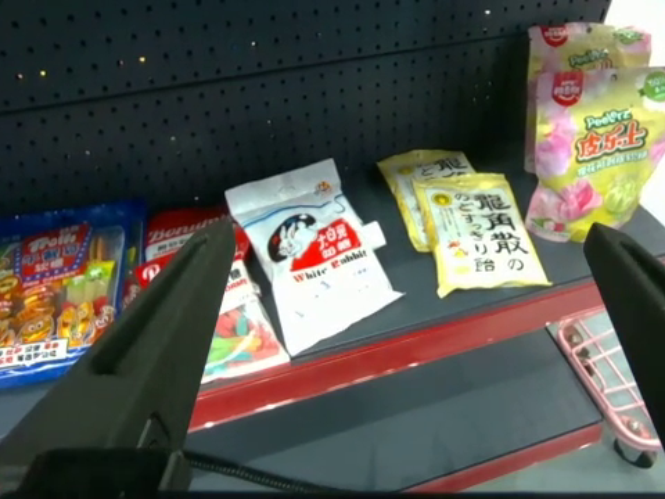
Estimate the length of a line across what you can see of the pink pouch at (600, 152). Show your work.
True size ≈ 15.8 cm
Endpoints: (531, 149), (663, 155)
Size in pixels = √((663 − 531)² + (155 − 149)²) = 132 px
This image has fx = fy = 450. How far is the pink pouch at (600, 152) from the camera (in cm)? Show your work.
Depth = focal length × true size ÷ size in pixels = 450 × 15.8 ÷ 132 = 53.9 cm
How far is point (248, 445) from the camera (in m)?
0.788
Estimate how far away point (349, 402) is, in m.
0.841
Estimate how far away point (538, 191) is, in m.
0.556
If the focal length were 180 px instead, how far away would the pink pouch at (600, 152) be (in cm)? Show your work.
Depth = focal length × true size ÷ size in pixels = 180 × 15.8 ÷ 132 = 21.5 cm
